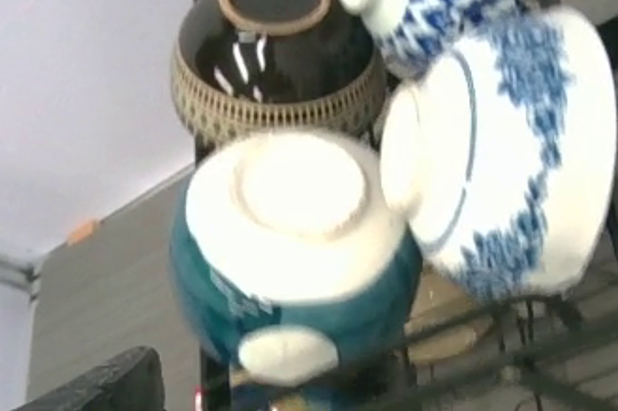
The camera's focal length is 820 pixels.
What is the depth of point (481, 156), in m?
0.268
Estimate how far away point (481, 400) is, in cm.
56.9
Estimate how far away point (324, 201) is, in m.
0.324
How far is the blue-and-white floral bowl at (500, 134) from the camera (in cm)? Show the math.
Physical span ≈ 9.6 cm
Opposite edges: (499, 21), (499, 297)
Span in the image = 297 − 21 = 276 px
Distance from the camera = focal length × physical span ÷ span in the image = 820 × 9.6 ÷ 276 = 28.5 cm
